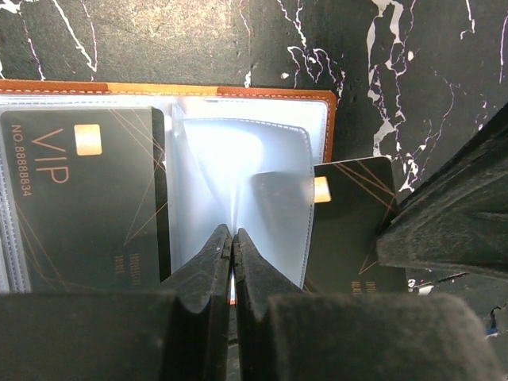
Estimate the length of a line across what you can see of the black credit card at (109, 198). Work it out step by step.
Physical span ≈ 5.6 cm
Edge pixels: (14, 202), (167, 196)
Span in pixels = √((167 − 14)² + (202 − 196)²) = 153 px
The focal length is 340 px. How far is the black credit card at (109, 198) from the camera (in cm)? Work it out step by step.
Depth = focal length × physical span / span in pixels = 340 × 5.6 / 153 = 12.4 cm
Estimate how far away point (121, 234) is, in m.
0.140
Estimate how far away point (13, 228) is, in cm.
12.9
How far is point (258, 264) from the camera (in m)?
0.100
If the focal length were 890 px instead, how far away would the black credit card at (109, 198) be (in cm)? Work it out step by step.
Depth = focal length × physical span / span in pixels = 890 × 5.6 / 153 = 32.6 cm
